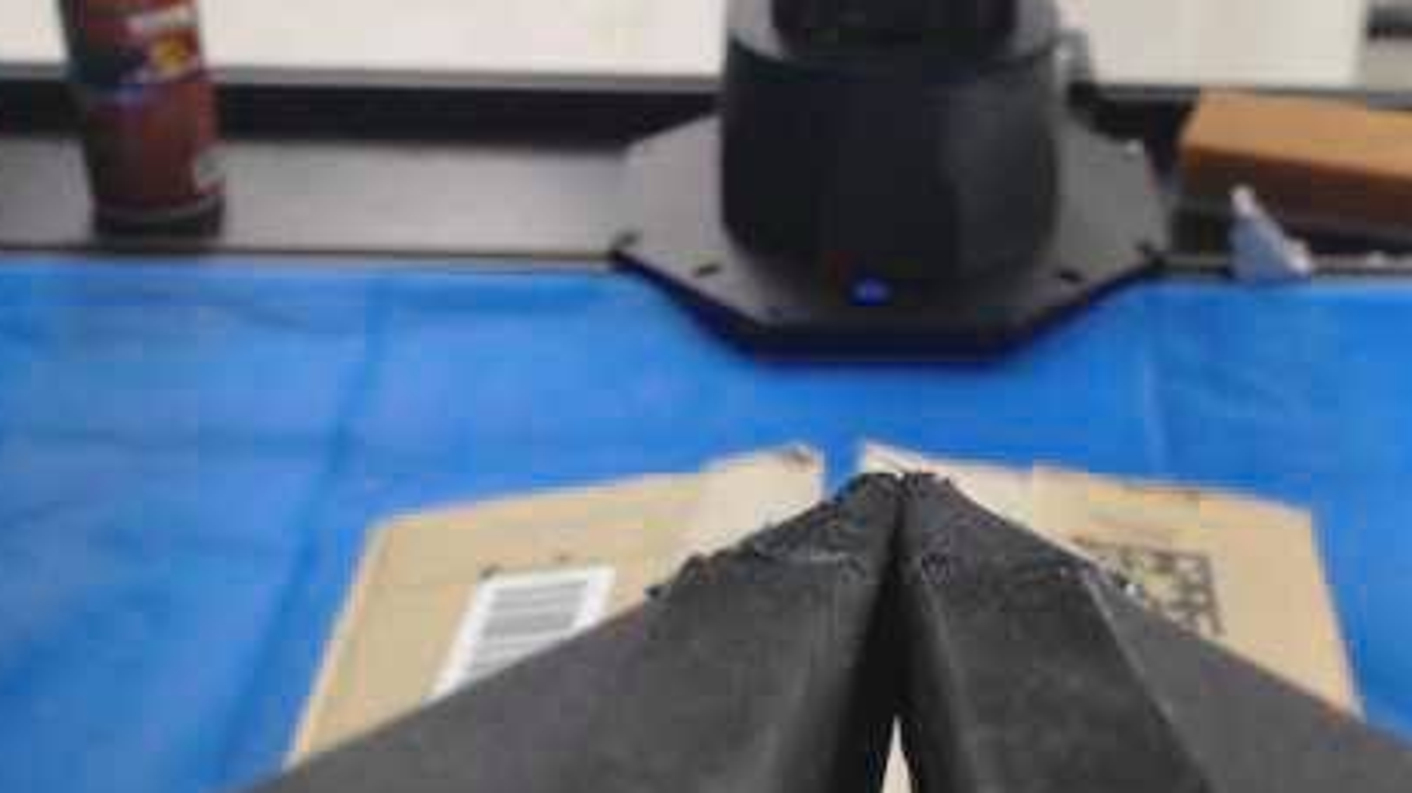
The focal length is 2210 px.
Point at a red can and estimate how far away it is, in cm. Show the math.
Location: (137, 78)
Edges: (74, 99), (205, 78)
Size in pixels = √((205 - 74)² + (99 - 78)²) = 133 px
Physical size ≈ 4.9 cm
Distance = focal length × physical size / size in pixels = 2210 × 4.9 / 133 = 81.4 cm
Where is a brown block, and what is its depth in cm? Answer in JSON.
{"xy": [1316, 165], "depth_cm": 86.2}
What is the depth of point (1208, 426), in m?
0.733
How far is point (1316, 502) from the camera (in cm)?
69.7
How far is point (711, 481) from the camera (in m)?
0.492
